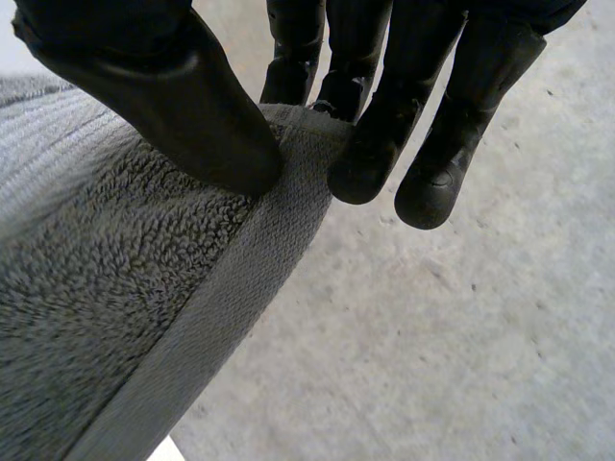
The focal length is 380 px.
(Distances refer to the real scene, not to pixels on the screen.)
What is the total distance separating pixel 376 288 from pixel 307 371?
0.193m

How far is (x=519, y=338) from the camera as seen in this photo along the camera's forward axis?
62.5 cm

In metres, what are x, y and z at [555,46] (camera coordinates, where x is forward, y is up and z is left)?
(0.716, 0.346, -0.481)

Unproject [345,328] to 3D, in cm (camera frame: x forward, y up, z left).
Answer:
(67.8, -18.2, -7.4)

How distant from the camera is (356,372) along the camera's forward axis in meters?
0.660

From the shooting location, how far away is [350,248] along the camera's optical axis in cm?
70.4

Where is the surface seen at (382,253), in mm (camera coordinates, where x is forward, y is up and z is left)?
(692, -47, -144)

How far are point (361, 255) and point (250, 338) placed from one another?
0.846 ft

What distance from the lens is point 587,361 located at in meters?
0.601

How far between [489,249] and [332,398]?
0.379m

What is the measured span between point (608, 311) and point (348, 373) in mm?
438

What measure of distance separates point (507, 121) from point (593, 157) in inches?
6.10

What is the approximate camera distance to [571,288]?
626 millimetres

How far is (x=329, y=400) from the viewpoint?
25.94 inches

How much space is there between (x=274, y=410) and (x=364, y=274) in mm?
292

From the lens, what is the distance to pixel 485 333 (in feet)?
2.083

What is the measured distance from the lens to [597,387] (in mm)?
592

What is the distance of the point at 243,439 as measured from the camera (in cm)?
67.2
